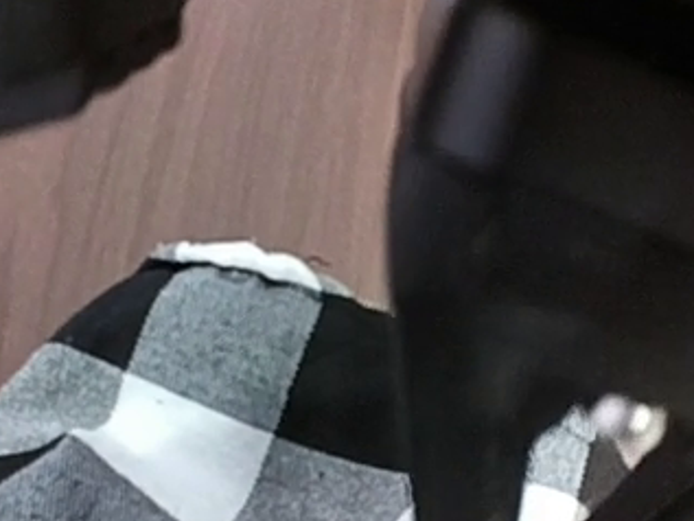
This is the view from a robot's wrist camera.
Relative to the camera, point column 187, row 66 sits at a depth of 0.29 metres.
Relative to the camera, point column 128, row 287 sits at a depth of 0.19 metres.
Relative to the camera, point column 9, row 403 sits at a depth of 0.16 metres.
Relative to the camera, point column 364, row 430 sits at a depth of 0.16 metres.
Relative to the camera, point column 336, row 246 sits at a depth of 0.24 metres.
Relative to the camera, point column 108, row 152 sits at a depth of 0.27 metres.
